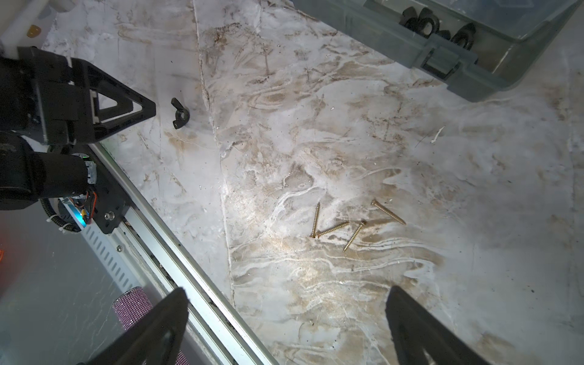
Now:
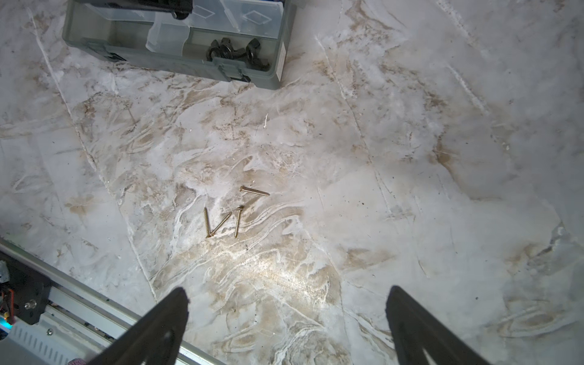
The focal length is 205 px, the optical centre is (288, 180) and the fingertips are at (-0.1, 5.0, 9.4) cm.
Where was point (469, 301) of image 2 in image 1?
out of view
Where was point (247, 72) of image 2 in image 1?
[470, 70]
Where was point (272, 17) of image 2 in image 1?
[537, 4]
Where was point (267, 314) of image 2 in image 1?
[349, 347]
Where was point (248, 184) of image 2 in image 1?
[383, 201]
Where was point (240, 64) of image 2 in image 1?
[468, 57]
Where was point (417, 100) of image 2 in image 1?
out of view
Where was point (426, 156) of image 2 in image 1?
out of view
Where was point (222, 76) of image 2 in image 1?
[411, 60]
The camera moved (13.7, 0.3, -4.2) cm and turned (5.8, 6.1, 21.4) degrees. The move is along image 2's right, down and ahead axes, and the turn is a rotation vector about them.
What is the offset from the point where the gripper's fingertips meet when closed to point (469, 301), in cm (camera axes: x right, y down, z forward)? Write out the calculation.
Match in image 1: out of view, so can't triangulate
Depth by eye ≈ 22.7 cm
Right of the camera ≈ 20.1 cm
Down from the camera ≈ 12.6 cm
From the fingertips = (right, down, depth) - fingertips = (20.1, 12.6, 22.7) - (-0.1, 5.0, 9.4) = (20.2, 7.6, 13.3) cm
Between the fingers? no
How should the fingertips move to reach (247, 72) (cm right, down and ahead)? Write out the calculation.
Match in image 1: (470, 70)
Lens distortion: small
Without the rotation = (470, 70) rotated by (-5.8, -6.1, -21.4) degrees = (385, 55)
Disparity in x = 385 - 247 = 138 px
Pixels from centre = 385 - 288 = 97 px
Depth = (focal length × move right - pixels from centre × move ahead) / disparity = (205 × 13.7 - 97 × (-4.2)) / 138 = (2808.5 - (-407.4)) / 138 = 3215.9 / 138 = 23.3 cm
Right of the camera ≈ -4.6 cm
Down from the camera ≈ -11.4 cm
From the fingertips = (right, down, depth) - fingertips = (-4.6, -11.4, 23.3) - (-0.1, 5.0, 9.4) = (-4.5, -16.4, 13.9) cm
Between the fingers? no
